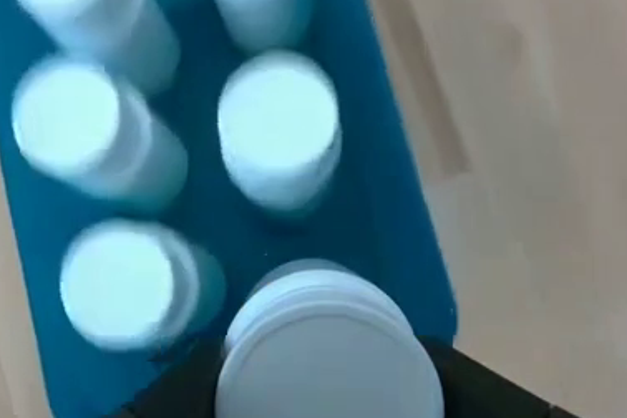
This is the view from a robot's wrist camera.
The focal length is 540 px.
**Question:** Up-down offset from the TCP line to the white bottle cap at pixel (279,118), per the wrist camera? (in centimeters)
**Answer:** up: 4.3 centimeters

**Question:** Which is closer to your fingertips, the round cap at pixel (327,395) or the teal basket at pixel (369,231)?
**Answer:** the round cap

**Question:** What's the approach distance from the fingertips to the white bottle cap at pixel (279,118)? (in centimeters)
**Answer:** ~6.5 centimeters

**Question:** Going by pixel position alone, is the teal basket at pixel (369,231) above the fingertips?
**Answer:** yes

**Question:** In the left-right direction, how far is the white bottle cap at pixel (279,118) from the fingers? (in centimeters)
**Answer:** left: 0.8 centimeters

